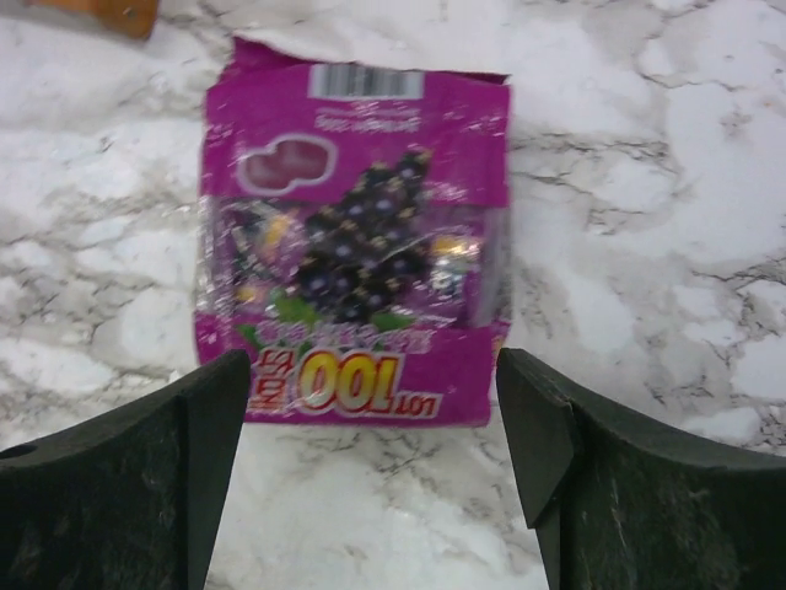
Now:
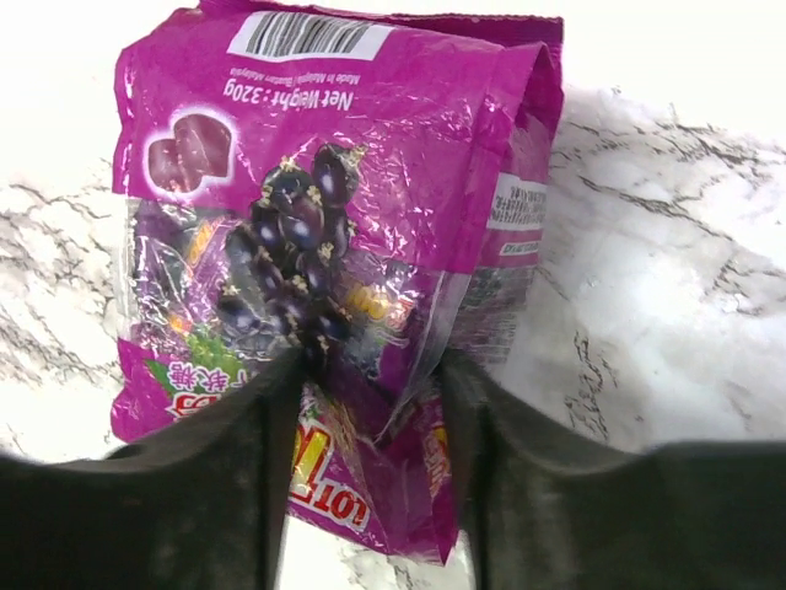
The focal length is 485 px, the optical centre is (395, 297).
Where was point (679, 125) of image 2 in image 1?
[552, 133]
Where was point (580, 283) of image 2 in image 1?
[515, 232]
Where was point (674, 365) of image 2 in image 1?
[578, 272]
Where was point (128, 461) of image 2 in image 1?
on the gripper
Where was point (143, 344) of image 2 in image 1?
[229, 313]
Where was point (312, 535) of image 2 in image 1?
[344, 480]
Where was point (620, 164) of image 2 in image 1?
[524, 157]
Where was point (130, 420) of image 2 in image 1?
hidden
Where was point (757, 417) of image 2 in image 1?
[625, 292]
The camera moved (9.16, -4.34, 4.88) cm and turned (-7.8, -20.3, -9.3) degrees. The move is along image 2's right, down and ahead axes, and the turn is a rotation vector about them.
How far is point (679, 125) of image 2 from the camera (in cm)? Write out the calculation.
Match in image 1: (552, 133)
Lens distortion: small
Corrected for the turn = (552, 133) rotated by (7.8, 20.3, 9.3) degrees = (838, 59)
Parallax in x = 838 - 679 = 159 px
Pixels from centre = 838 - 395 = 443 px
Depth = (focal length * move right - pixels from centre * move ahead) / parallax = (485 * 9.16 - 443 * 4.88) / 159 = (4442.6 - 2161.84) / 159 = 2280.76 / 159 = 14.3 cm
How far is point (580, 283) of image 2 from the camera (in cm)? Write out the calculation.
Match in image 1: (515, 232)
Lens distortion: small
Corrected for the turn = (515, 232) rotated by (7.8, 20.3, 9.3) degrees = (749, 185)
Parallax in x = 749 - 580 = 169 px
Pixels from centre = 749 - 395 = 354 px
Depth = (focal length * move right - pixels from centre * move ahead) / parallax = (485 * 9.16 - 354 * 4.88) / 169 = (4442.6 - 1727.52) / 169 = 2715.08 / 169 = 16.1 cm
